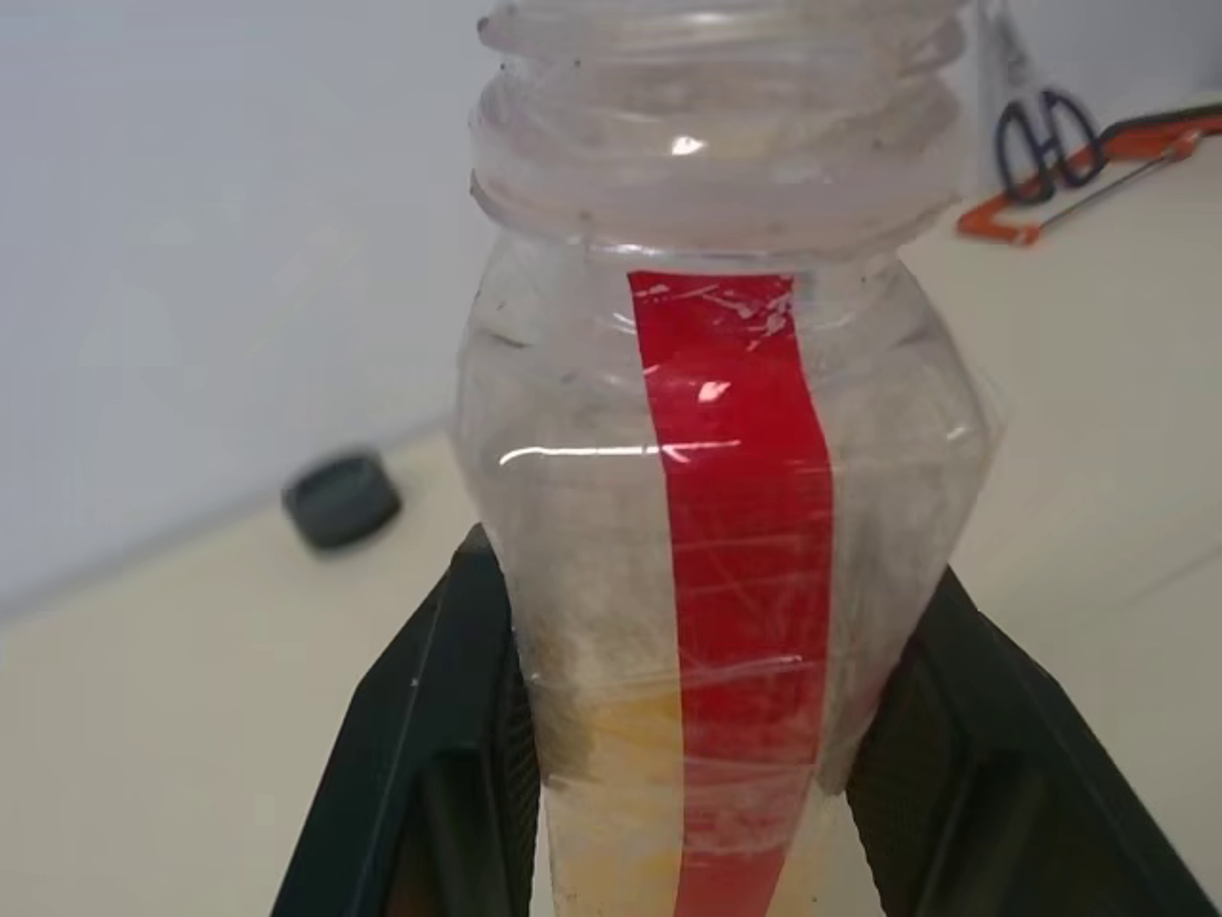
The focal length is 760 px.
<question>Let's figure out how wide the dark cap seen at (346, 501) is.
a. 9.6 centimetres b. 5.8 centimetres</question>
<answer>b</answer>
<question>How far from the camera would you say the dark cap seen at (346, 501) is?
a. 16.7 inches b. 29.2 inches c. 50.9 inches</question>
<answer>a</answer>
